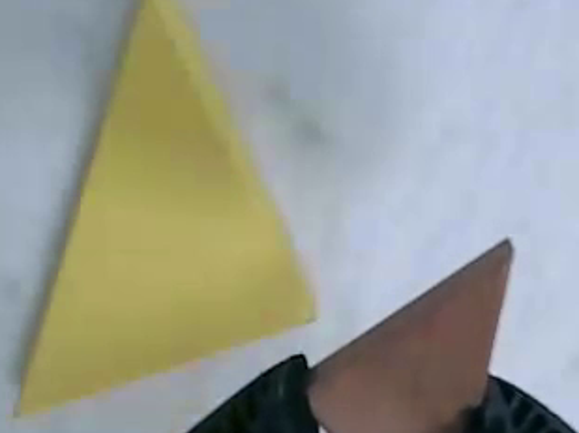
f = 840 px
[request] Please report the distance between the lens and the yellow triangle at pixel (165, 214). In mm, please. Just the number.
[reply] 153
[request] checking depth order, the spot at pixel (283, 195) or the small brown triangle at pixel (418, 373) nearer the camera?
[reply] small brown triangle at pixel (418, 373)
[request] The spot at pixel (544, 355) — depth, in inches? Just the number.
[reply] 6.2
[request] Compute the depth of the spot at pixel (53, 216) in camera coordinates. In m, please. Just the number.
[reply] 0.164
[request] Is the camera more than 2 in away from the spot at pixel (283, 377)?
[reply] yes
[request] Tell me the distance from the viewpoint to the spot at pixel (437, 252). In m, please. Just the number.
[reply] 0.155
